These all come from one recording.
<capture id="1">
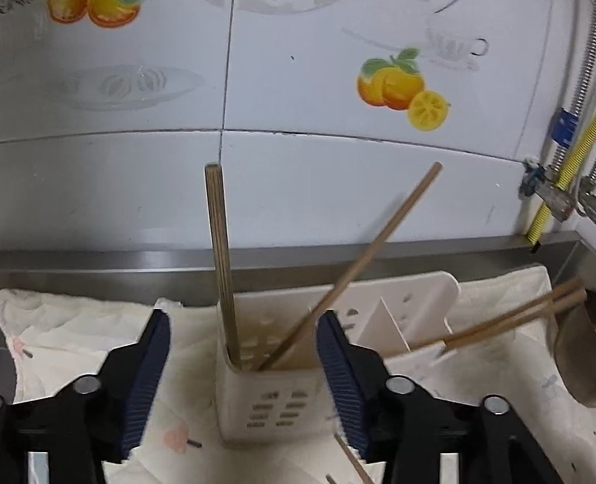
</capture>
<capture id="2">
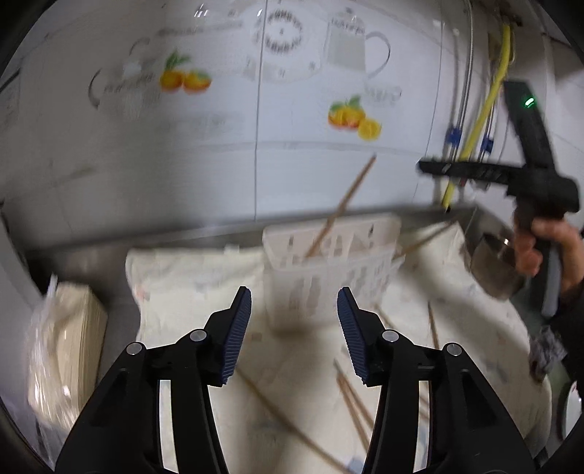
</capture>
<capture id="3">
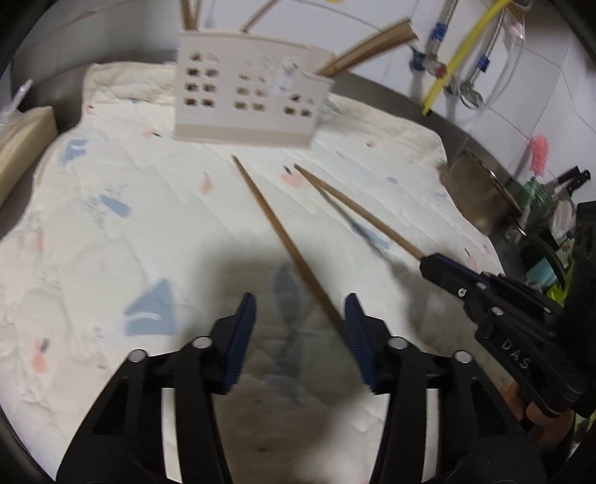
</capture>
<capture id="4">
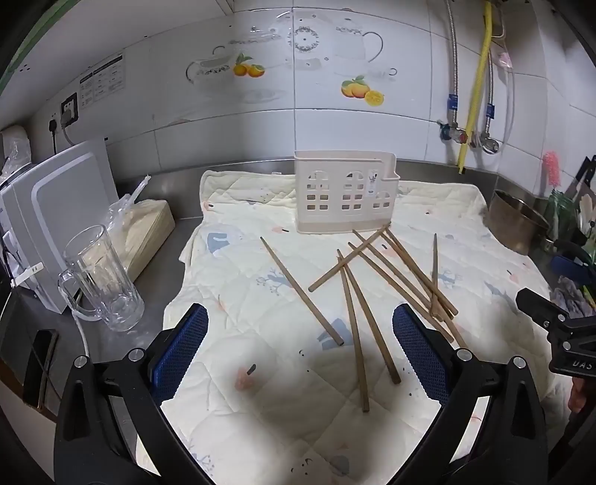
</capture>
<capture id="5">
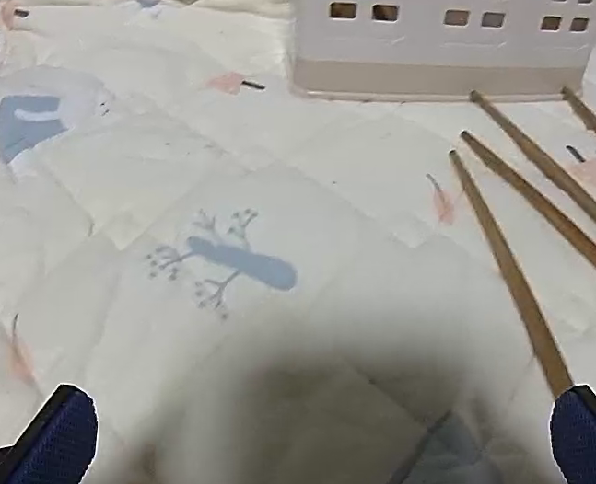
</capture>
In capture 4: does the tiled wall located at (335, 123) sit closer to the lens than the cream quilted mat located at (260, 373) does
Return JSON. {"result": false}
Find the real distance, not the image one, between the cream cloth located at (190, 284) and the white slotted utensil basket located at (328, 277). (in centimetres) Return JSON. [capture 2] {"result_cm": 20.5}
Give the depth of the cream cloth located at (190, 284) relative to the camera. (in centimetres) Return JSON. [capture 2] {"result_cm": 30.4}
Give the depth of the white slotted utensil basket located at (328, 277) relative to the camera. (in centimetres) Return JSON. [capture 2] {"result_cm": 23.8}
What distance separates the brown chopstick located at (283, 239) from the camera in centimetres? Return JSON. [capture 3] {"result_cm": 18.9}
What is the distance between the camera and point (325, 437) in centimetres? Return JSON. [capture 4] {"result_cm": 14.8}
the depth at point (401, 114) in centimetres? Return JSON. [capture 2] {"result_cm": 31.2}
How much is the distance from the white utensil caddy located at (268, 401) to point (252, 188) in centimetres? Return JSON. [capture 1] {"result_cm": 16.3}
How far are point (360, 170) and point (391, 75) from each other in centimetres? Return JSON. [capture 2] {"result_cm": 17.6}
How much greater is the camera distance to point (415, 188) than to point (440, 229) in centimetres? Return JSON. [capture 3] {"result_cm": 5.2}
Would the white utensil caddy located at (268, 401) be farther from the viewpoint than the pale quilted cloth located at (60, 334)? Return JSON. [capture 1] {"result": false}
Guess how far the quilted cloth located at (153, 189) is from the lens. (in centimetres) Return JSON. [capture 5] {"result_cm": 25.2}
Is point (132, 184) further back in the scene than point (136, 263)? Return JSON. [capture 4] {"result": true}
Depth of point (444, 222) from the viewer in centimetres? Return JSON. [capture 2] {"result_cm": 48.0}
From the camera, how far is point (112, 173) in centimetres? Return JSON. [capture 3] {"result_cm": 17.9}
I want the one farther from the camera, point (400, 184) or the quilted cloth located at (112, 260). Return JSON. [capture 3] {"result": "point (400, 184)"}
